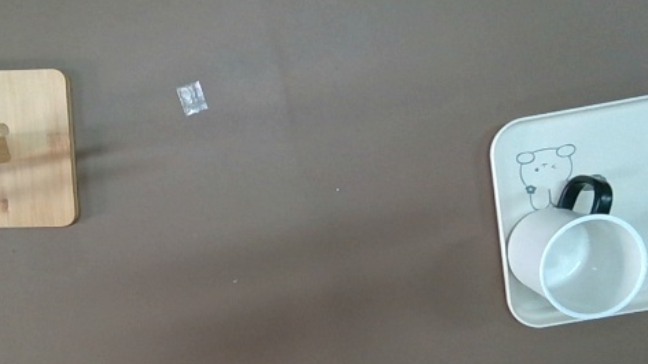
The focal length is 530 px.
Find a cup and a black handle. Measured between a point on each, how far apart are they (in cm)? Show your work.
Cup: pixel (580, 260), depth ≈ 55.2 cm
Black handle: pixel (580, 183), depth ≈ 51.6 cm
Offset in the image plane ≈ 8.1 cm
Depth offset = 55.2 − 51.6 = 3.6 cm
Total distance = √(offset in the image plane² + depth offset²) = √(8.1² + 3.6²) = 8.9 cm
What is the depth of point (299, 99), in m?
0.535
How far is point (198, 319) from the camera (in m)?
0.571
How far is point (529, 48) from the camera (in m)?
0.522
